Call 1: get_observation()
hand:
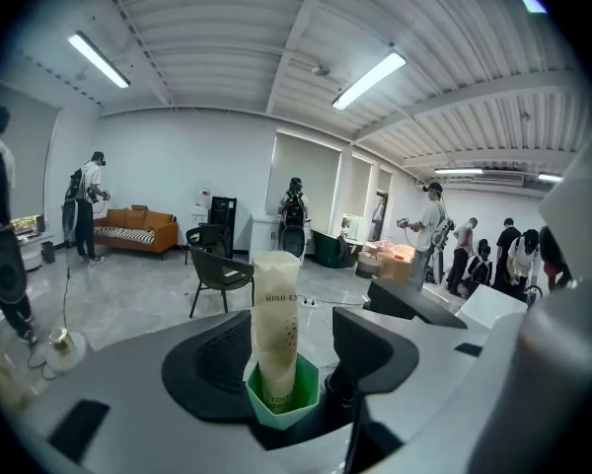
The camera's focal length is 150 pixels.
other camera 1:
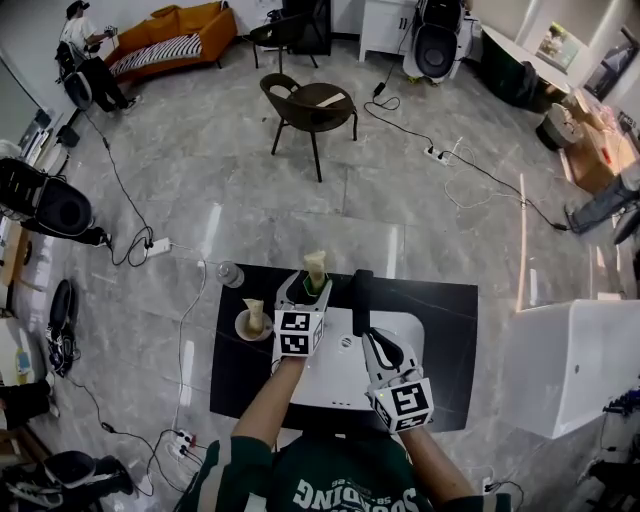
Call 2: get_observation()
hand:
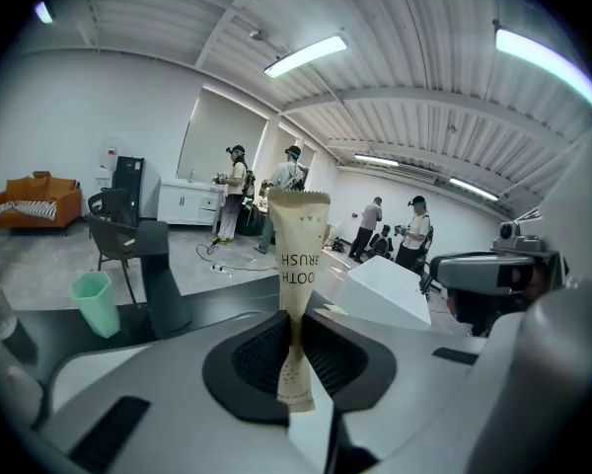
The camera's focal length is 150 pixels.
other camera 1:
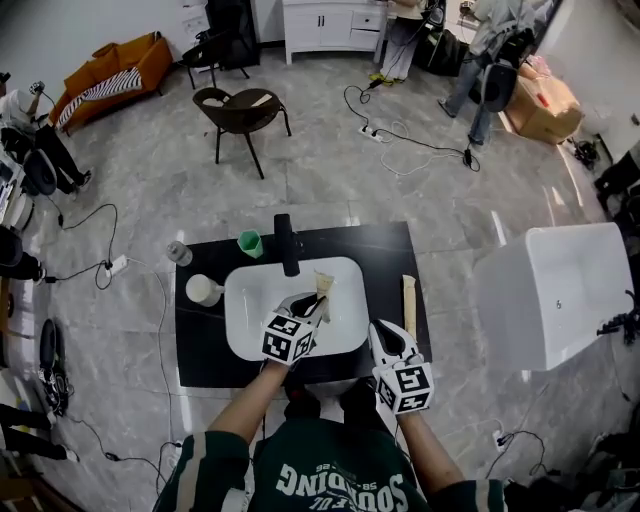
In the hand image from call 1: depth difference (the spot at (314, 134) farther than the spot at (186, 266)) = 0.93 m
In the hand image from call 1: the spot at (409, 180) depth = 3.79 m
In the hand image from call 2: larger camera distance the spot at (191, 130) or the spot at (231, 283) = the spot at (191, 130)
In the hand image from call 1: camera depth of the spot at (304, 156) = 2.82 m
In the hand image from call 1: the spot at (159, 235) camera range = 1.71 m
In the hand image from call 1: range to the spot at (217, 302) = 1.28 m
